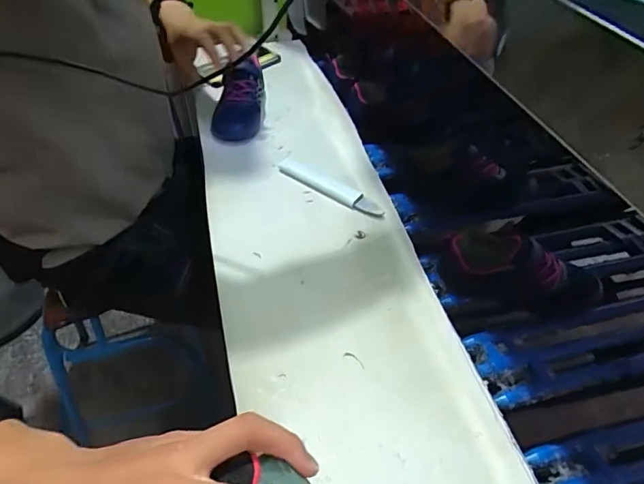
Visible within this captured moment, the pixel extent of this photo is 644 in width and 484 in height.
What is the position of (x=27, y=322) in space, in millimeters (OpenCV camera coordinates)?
(-808, 221, 1320)

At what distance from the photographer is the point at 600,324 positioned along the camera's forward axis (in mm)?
607

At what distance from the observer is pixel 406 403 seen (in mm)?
451

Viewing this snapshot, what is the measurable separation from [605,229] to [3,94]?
810mm

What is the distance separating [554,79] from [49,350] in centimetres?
105.0

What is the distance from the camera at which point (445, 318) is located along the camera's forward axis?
20.24 inches

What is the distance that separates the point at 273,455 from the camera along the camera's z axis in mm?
299

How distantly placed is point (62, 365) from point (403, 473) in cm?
76.7

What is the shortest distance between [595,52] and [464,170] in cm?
29.3

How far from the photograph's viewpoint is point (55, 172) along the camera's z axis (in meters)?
0.623

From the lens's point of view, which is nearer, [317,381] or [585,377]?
[317,381]

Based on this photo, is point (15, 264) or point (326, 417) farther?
point (15, 264)

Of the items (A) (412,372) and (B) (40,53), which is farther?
(B) (40,53)

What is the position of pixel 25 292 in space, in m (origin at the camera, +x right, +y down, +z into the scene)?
(-0.826, 0.139, 1.341)

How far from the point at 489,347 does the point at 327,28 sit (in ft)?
2.652

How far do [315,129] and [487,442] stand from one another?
53.4 centimetres

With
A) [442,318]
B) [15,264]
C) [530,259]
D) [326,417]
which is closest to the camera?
[326,417]

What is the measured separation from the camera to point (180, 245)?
74.0 cm

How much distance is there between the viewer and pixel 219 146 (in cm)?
73.7

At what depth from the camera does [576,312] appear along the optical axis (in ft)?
2.022

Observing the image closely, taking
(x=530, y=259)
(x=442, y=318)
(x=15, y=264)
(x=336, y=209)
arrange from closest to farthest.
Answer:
(x=442, y=318) < (x=530, y=259) < (x=336, y=209) < (x=15, y=264)

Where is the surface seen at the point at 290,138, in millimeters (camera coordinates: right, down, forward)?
(-50, -163, 760)

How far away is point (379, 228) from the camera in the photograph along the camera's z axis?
2.021ft
